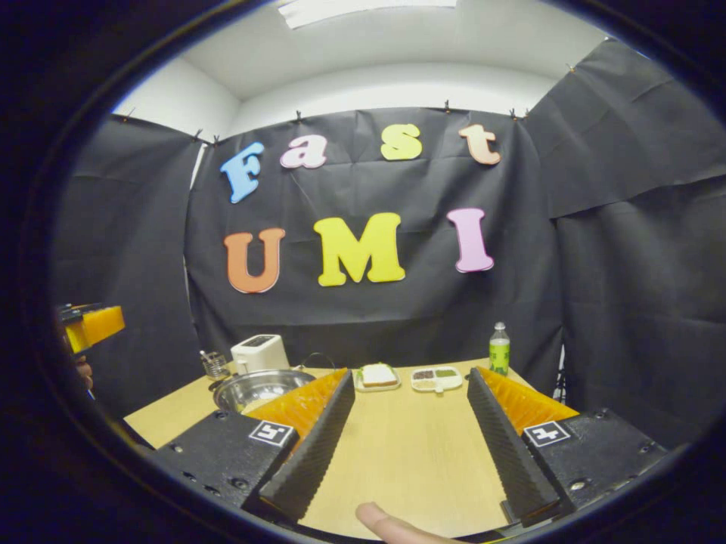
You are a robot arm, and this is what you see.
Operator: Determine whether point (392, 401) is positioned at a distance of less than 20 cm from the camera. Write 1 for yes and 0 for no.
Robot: 0
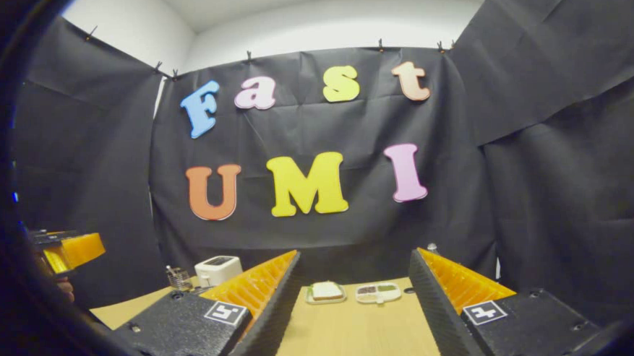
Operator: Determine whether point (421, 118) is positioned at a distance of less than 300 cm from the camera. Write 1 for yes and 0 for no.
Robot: 1
